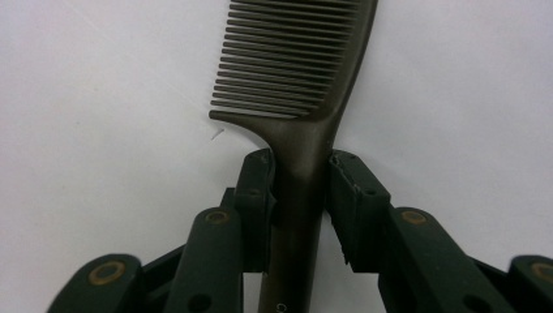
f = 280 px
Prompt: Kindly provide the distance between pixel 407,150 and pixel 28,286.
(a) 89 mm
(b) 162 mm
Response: (b) 162 mm

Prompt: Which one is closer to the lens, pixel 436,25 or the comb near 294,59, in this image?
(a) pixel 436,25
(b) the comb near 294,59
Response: (b) the comb near 294,59

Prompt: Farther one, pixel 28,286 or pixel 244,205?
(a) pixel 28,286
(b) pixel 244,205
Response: (a) pixel 28,286

